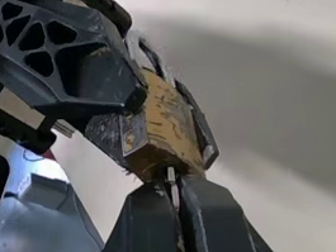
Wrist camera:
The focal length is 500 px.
Find the distance between the key at column 170, row 177 and the camera. Report lengths in cm. Format: JSON
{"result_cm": 9.9}
how much behind point column 32, row 78 is point column 238, row 143
Report lengths in cm. Format: JSON
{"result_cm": 11.6}
Which is nearer to the camera, would you say: point column 5, row 152 or point column 46, row 12? Format: JSON
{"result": "point column 46, row 12"}
